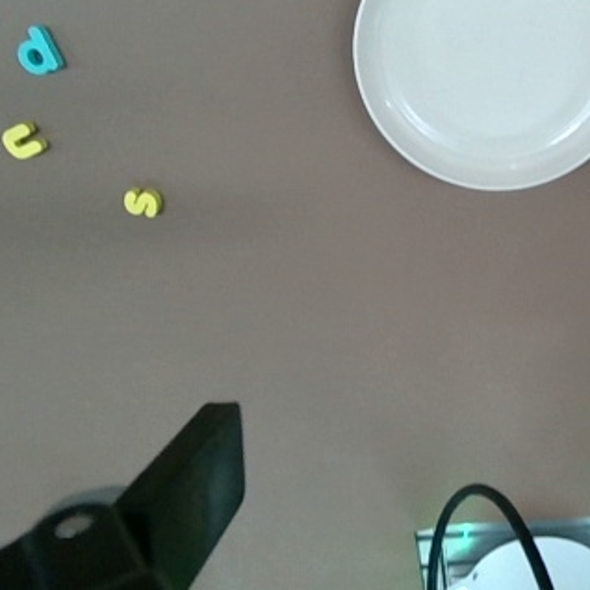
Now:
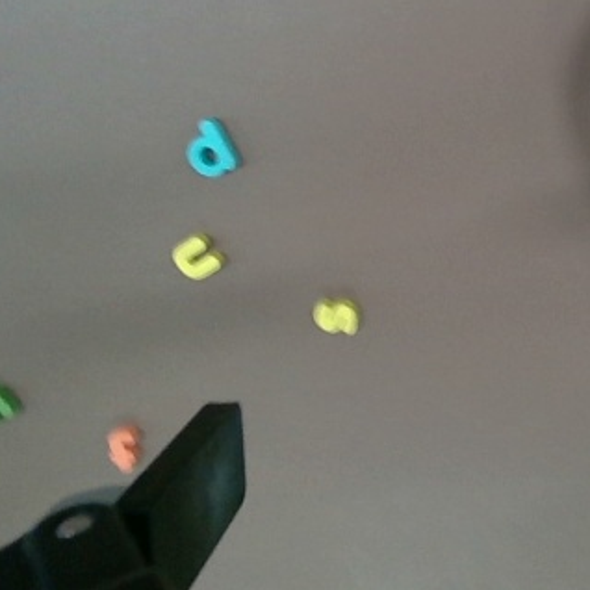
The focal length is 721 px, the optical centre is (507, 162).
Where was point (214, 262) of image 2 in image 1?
[37, 146]
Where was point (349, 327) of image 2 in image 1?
[151, 211]
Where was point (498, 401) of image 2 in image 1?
[276, 286]
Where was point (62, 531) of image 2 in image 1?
on the gripper
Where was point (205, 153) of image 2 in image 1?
[32, 53]
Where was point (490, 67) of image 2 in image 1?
[276, 11]
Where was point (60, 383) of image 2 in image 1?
out of view
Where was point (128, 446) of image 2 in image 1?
out of view
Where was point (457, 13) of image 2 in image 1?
out of view
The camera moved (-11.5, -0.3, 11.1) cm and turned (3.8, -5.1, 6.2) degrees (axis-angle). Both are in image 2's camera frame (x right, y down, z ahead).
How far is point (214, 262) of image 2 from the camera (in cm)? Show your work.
In image 1: (37, 146)
Lens distortion: too large to triangulate
Depth by eye ≈ 44.1 cm
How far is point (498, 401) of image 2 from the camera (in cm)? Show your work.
In image 1: (276, 286)
Lens distortion: small
Without the rotation = (276, 286) rotated by (-3.8, 5.1, -6.2) degrees = (359, 353)
Parallax in x = 359 − 498 = -139 px
Pixels from centre = 359 − 507 = -148 px
Depth = (focal length × move right − pixels from centre × move ahead) ÷ parallax = (721 × (-11.5) − (-148) × 11.1) ÷ (-139) = (-8291.5 − (-1642.8)) ÷ (-139) = -6648.7 ÷ (-139) = 47.8 cm
